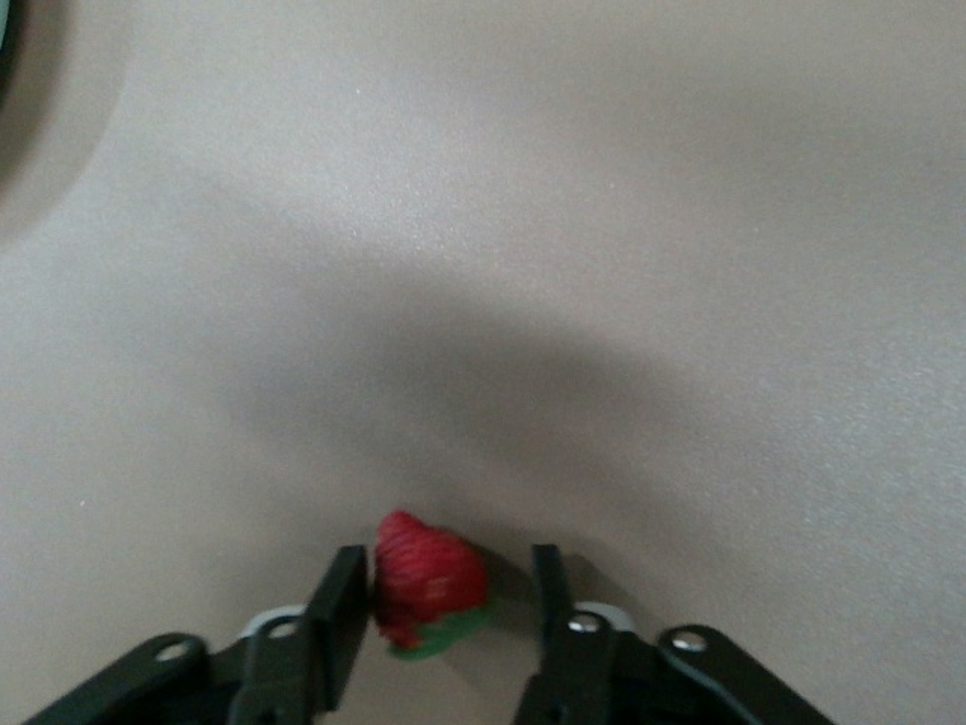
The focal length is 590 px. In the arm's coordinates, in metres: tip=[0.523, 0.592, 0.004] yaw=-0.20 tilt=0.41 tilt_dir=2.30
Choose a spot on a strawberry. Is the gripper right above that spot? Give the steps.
Strawberry: pixel (426, 580)
Spot straight below the gripper: (448, 577)
Gap right in the picture: about 0.004 m
Gap up in the picture: about 0.005 m
Picture right, in the arm's axes = (cos(yaw), sin(yaw)) = (cos(-0.20), sin(-0.20)) = (0.980, -0.199)
Picture up, in the arm's axes = (-sin(yaw), cos(yaw)) = (0.199, 0.980)
Move = gap right * picture right + gap up * picture up = 0.004 * (0.980, -0.199) + 0.005 * (0.199, 0.980) = (0.005, 0.004) m
Target = tip + move = (0.523, 0.592) + (0.005, 0.004) = (0.528, 0.596) m
Length of the move = sqrt(0.005^2 + 0.004^2) = 0.006 m
Lined up (within 0.02 m)? 0.006 < 0.02, so yes
